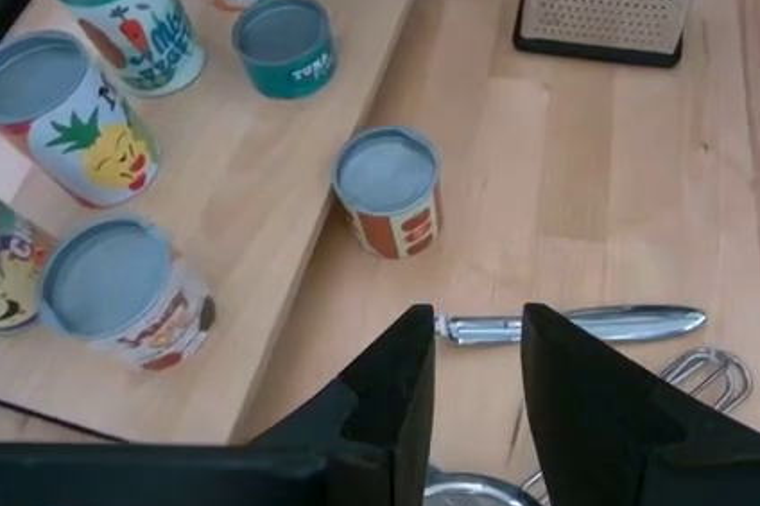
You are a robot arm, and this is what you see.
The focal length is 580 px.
1. If the robot grabbed the teal tuna can at pixel x=282, y=31 when it meant to grab the shiny metal utensil at pixel x=633, y=323, did it err to the right or left?
left
2. Viewed in portrait after an anticlockwise quarter-turn, does the shiny metal utensil at pixel x=633, y=323 lie toward the top or bottom?
top
3. Would the pineapple can at pixel x=43, y=95 get closer to the centre if the camera's view shifted right?
no
4. Between saying the pineapple can at pixel x=43, y=95 is on the photo's right and saying it is on the photo's left, which is the mistake, the second or the first?
the first
